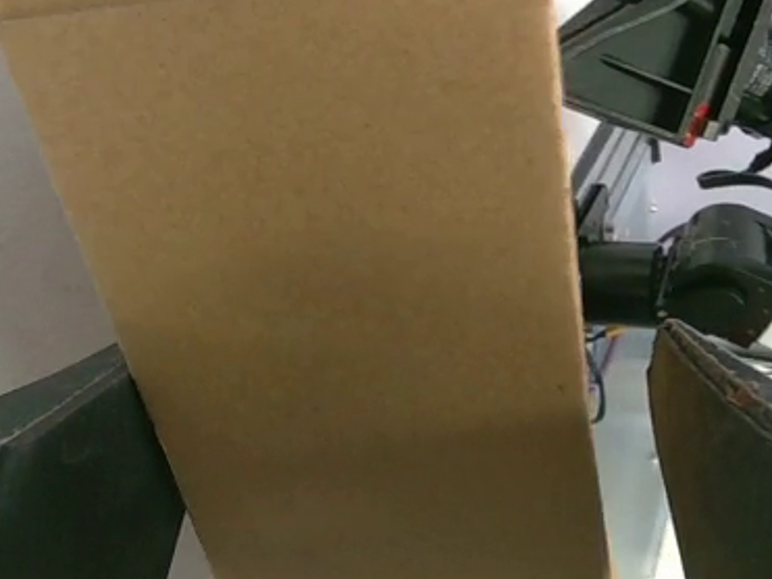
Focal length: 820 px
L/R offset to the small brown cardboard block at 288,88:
left: 1.4 cm
